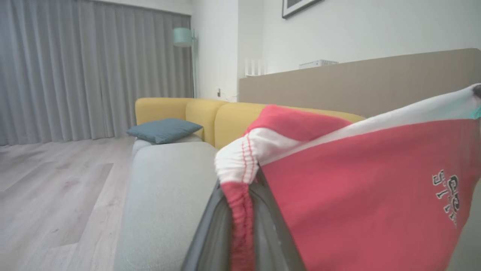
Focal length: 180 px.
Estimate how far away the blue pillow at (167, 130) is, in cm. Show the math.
True span ≈ 52.5 cm
Edge pixels: (136, 136), (199, 125)
Apparent span = √((199 − 136)² + (136 − 125)²) = 64 px
Distance from the camera = focal length × true span ÷ apparent span = 180 × 52.5 ÷ 64 = 147.7 cm
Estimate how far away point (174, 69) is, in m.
3.287
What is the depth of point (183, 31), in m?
2.691
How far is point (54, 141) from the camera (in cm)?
269.4
